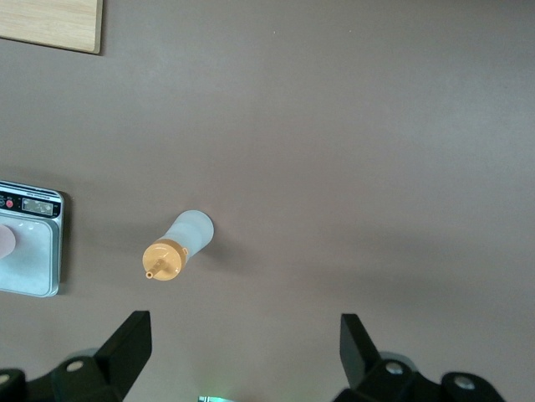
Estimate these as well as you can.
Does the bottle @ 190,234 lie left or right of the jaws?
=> Easy: left.
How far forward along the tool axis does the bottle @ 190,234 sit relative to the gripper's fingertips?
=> About 32.5 centimetres along the axis.
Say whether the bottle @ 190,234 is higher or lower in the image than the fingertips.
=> The bottle @ 190,234 is higher in the image.
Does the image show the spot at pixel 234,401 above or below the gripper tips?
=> The spot at pixel 234,401 appears below the gripper tips in the image.
